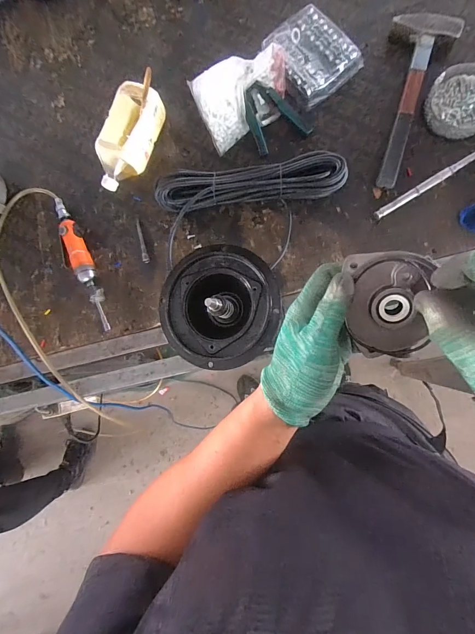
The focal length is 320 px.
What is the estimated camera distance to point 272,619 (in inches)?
6.53

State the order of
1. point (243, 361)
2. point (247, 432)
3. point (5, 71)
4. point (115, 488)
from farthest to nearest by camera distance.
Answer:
point (115, 488) > point (5, 71) > point (243, 361) > point (247, 432)

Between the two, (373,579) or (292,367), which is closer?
(373,579)

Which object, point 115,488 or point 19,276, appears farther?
point 115,488

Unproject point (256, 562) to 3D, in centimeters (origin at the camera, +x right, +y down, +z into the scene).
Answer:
(1.2, 15.2, 19.7)

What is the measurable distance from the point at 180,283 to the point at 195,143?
456 millimetres

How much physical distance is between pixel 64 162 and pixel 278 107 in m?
0.49

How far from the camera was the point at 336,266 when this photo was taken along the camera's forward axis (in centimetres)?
28.5

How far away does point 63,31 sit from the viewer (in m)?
0.77

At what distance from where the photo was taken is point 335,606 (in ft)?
0.54

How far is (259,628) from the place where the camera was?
0.16 m

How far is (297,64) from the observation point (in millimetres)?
641

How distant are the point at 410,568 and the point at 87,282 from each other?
2.173 ft

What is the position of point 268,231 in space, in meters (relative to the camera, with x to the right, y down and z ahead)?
(0.062, -0.171, 0.637)

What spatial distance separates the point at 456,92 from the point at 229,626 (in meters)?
0.85

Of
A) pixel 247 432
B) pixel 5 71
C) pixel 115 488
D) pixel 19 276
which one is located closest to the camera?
pixel 247 432

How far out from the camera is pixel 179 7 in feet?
2.38

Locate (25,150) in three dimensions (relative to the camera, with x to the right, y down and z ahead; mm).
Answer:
(-489, -385, 735)

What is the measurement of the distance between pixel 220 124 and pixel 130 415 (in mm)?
1269

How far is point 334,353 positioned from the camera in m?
0.26

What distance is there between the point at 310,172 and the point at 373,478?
51.7 cm

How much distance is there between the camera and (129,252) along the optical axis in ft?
2.24

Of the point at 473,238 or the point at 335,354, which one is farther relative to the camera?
the point at 473,238
